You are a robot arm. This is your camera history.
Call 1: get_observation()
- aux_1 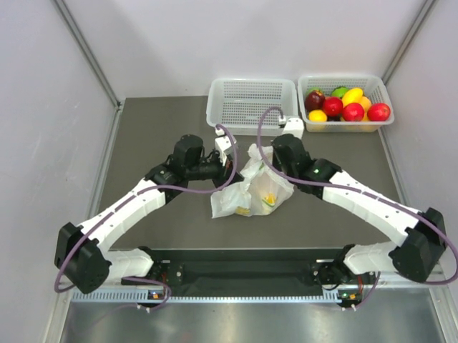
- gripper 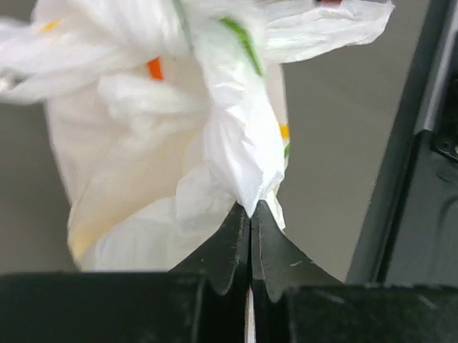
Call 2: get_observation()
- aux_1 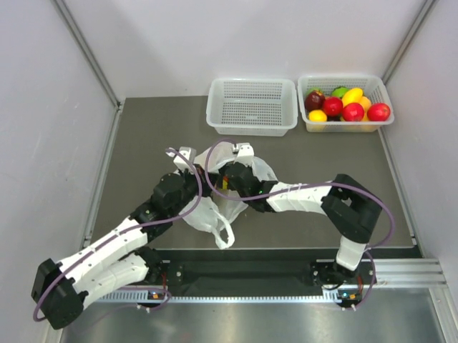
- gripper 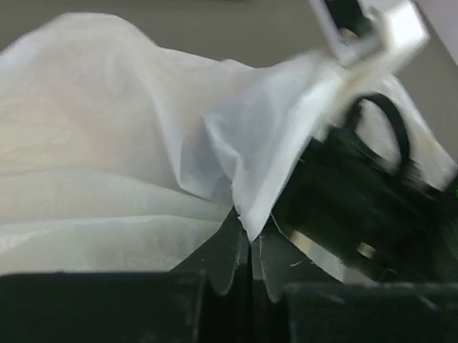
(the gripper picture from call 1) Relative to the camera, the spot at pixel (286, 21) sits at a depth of 150 millimeters.
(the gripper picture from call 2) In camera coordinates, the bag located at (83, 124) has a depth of 289 millimeters.
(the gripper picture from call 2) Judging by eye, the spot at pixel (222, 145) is 146 millimeters from the camera.
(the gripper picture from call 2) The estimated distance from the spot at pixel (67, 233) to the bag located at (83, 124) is 86 millimeters.
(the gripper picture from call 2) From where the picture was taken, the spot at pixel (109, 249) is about 260 millimeters away.
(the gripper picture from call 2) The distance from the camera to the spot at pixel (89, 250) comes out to 255 millimeters.
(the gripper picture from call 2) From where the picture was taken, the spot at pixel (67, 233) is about 253 millimeters away.
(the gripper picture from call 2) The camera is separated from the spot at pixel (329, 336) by 31 millimeters.
